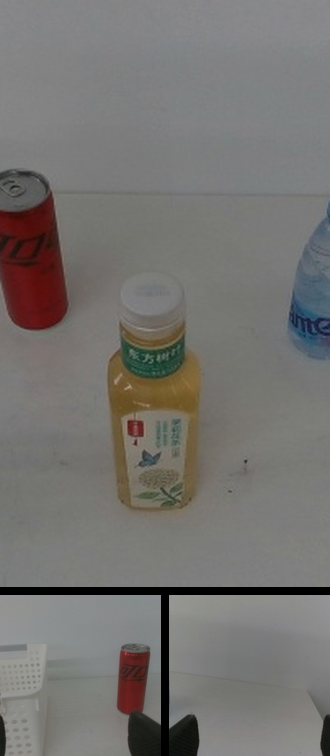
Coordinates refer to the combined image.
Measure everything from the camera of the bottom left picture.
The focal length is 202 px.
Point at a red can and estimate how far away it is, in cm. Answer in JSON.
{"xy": [134, 679], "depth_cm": 39.4}
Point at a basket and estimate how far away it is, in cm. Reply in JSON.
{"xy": [24, 678], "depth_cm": 53.9}
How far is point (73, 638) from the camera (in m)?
0.596
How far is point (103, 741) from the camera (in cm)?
37.8
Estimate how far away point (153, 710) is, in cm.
45.8
